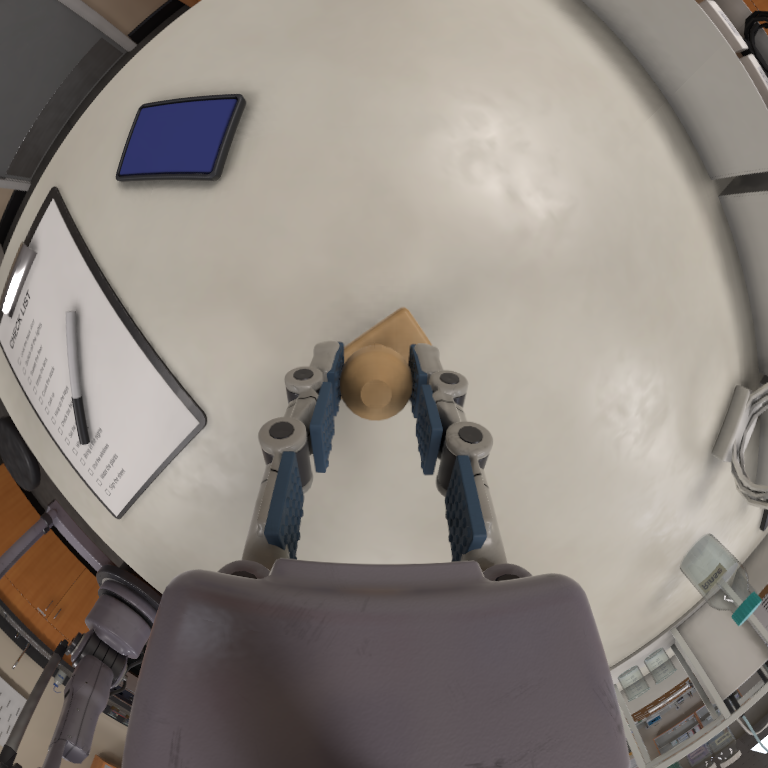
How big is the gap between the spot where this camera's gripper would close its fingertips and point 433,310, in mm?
108

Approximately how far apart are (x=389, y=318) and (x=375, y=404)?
2.70 inches

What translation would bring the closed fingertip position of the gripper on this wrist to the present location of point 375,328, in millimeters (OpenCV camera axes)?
(-1, -31, 41)

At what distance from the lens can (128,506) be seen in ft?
0.901

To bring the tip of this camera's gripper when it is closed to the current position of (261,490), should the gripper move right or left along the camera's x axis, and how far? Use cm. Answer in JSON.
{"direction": "left", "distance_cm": 3.1}

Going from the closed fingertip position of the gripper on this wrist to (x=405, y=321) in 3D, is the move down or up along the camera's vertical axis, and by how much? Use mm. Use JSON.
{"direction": "up", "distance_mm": 35}

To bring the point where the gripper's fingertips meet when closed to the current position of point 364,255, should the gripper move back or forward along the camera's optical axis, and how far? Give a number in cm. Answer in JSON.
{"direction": "forward", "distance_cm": 7.5}

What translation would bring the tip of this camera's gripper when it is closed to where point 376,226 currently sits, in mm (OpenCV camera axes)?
(-2, -108, 69)

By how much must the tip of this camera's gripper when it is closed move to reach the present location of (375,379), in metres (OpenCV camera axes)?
(0.000, -0.002, -0.015)

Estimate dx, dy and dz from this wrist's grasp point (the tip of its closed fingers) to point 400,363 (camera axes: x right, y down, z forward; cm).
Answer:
(1.0, -0.8, -0.8)

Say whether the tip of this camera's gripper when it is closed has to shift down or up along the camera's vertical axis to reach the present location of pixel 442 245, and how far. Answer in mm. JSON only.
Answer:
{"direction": "up", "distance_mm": 97}

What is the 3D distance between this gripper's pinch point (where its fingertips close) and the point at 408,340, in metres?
0.052

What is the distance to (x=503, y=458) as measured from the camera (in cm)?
26.3

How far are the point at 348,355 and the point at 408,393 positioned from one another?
0.202 feet

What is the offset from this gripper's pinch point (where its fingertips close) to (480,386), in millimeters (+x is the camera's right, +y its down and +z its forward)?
(77, 2, 104)

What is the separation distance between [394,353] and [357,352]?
1.6 cm

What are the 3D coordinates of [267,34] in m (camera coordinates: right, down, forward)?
(-0.098, -0.294, 0.150)

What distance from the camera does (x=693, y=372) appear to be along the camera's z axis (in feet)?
0.803

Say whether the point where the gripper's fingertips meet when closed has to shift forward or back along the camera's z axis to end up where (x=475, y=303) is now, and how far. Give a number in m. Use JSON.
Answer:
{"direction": "forward", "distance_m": 0.086}

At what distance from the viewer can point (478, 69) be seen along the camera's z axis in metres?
0.168
